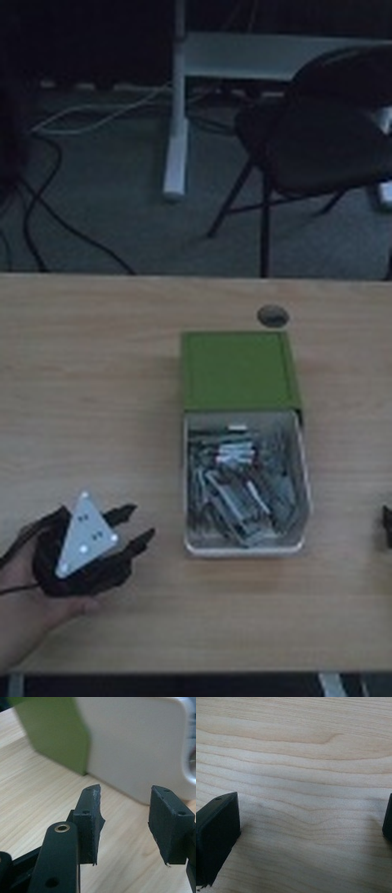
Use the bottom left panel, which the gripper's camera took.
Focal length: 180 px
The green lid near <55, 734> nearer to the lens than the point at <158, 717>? no
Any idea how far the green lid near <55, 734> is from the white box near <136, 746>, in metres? Around 0.114 m, point to point.
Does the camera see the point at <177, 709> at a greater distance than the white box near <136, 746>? no
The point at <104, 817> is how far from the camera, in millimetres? That's 187 mm.
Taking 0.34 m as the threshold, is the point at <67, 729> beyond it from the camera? no
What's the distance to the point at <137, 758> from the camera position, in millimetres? The camera is 146 mm from the point at <137, 758>.
